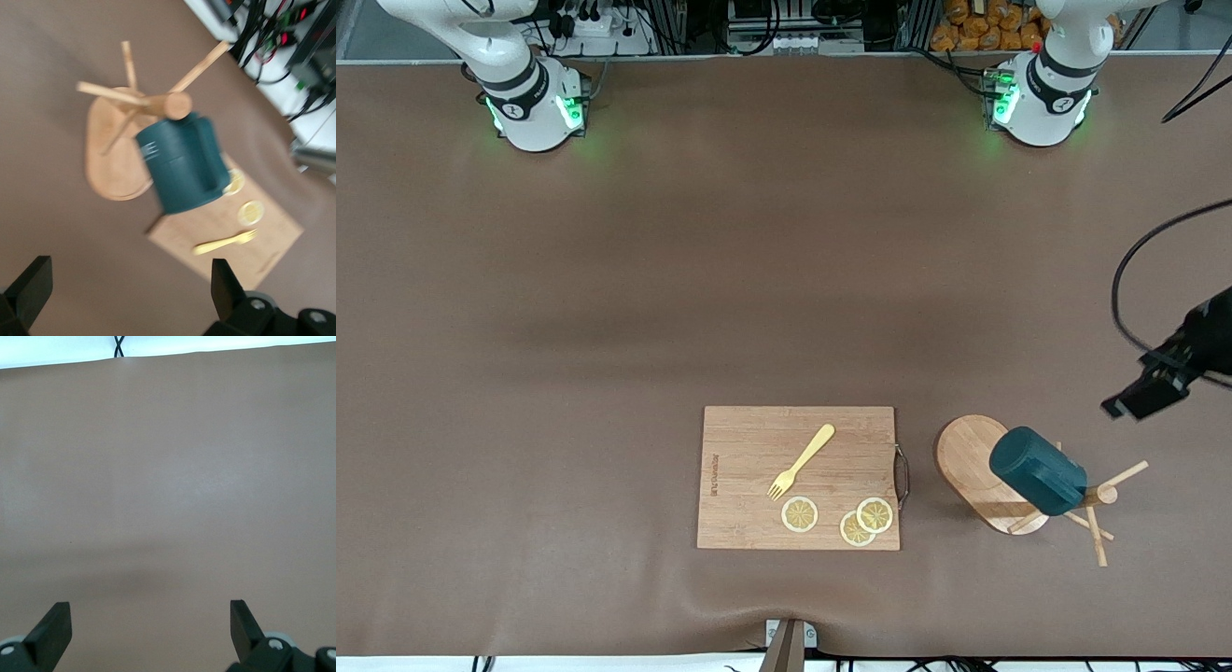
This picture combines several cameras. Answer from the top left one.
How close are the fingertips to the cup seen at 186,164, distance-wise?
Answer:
0.135 metres
